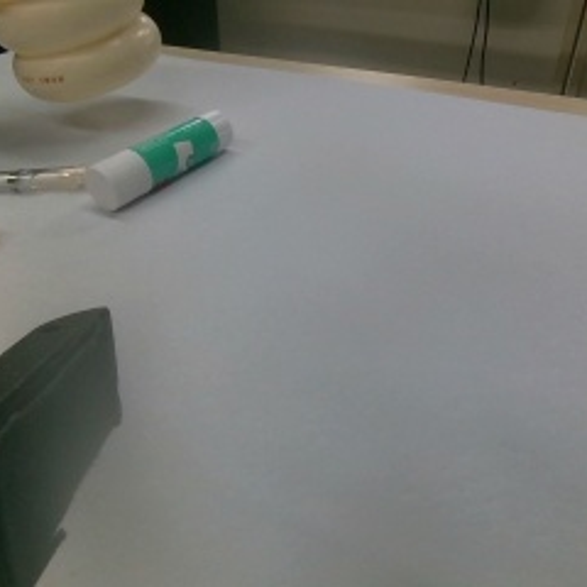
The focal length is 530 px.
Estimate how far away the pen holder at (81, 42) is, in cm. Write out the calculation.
Actual span ≈ 9.0 cm
Edges: (11, 51), (157, 51)
Apparent span = 157 − 11 = 146 px
Depth = focal length × actual span ÷ apparent span = 530 × 9.0 ÷ 146 = 32.7 cm
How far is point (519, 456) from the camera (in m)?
0.159
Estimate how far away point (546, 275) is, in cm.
22.8
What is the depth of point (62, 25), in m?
0.320
